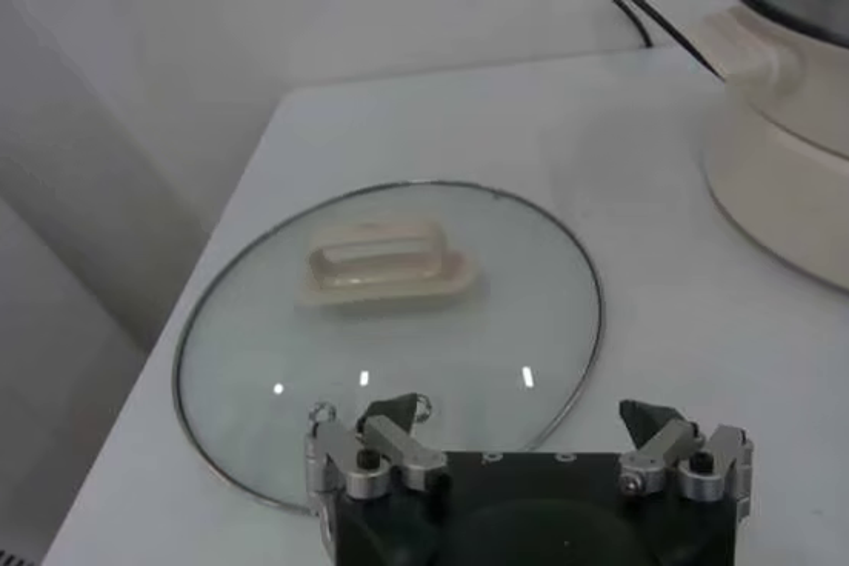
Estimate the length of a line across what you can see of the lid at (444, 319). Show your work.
Real size ≈ 28.1 cm
Edge pixels: (174, 393), (595, 278)
Apparent size = √((595 - 174)² + (393 - 278)²) = 436 px
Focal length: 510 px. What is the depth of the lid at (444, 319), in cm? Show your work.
Depth = focal length · real size / apparent size = 510 · 28.1 / 436 = 32.9 cm
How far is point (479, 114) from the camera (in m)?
0.534
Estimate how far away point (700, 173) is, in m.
0.432
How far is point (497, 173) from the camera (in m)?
0.457
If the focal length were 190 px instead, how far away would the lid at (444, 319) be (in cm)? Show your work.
Depth = focal length · real size / apparent size = 190 · 28.1 / 436 = 12.2 cm
